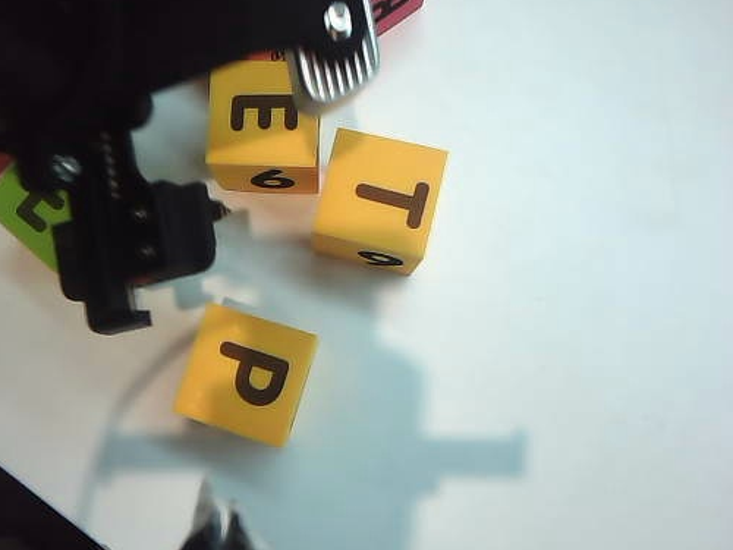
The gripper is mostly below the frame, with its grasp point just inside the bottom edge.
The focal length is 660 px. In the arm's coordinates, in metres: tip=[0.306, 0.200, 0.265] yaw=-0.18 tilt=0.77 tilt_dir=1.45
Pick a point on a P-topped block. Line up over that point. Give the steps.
P-topped block: at (244, 376)
Spot straight below the gripper: (297, 449)
Offset right in the picture ~ -0.021 m
Offset up in the picture ~ 0.032 m
Picture right, in the arm's axes = (cos(yaw), sin(yaw)) = (cos(-0.18), sin(-0.18)) = (0.984, -0.179)
Picture up, in the arm's axes = (-sin(yaw), cos(yaw)) = (0.179, 0.984)
Move = offset right * picture right + offset up * picture up = -0.021 * (0.984, -0.179) + 0.032 * (0.179, 0.984) = (-0.015, 0.035) m
New position = tip + move = (0.306, 0.200) + (-0.015, 0.035) = (0.291, 0.235) m
Length of the move = sqrt((-0.015)**2 + 0.035**2) = 0.038 m
Lined up already (within 0.02 m)? 0.038 >= 0.02, so no
